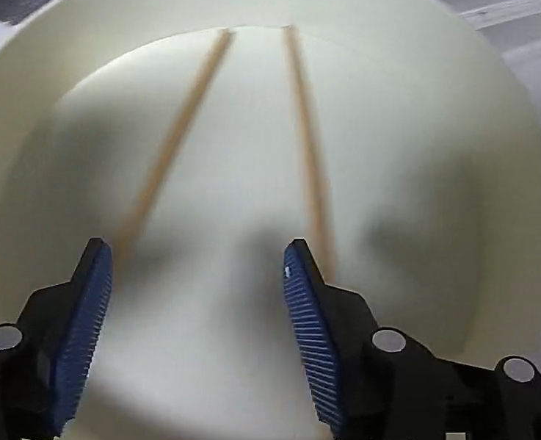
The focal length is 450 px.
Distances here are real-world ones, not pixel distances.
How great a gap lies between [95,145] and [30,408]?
198 millimetres

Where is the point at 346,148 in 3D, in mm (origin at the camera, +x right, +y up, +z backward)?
(41, 37, -238)

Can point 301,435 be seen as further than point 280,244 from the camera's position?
No

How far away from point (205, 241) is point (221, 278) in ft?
0.066

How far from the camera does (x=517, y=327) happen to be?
16.0cm

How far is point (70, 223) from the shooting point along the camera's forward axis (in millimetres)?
216

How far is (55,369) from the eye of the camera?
70 mm

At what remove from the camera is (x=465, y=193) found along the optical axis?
226 mm

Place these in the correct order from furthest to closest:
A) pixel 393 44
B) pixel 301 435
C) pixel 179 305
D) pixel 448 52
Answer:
1. pixel 393 44
2. pixel 448 52
3. pixel 179 305
4. pixel 301 435

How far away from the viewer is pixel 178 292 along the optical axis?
0.666 ft

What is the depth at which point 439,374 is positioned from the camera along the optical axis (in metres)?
0.075

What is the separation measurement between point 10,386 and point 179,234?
5.98 inches

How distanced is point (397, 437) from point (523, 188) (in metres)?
0.166

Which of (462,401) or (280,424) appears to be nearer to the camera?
(462,401)

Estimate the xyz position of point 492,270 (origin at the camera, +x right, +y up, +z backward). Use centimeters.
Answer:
(11.0, -2.8, -20.3)

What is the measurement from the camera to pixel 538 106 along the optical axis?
11.29 inches

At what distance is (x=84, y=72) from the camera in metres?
0.254

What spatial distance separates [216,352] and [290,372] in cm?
3.3

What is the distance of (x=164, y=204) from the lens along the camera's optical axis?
0.222m

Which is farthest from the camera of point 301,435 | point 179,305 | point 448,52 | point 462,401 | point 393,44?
point 393,44

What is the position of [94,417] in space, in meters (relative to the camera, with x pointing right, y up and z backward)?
(-0.072, -0.090, -0.175)

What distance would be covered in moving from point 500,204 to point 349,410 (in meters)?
0.174

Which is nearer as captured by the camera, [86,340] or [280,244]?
[86,340]
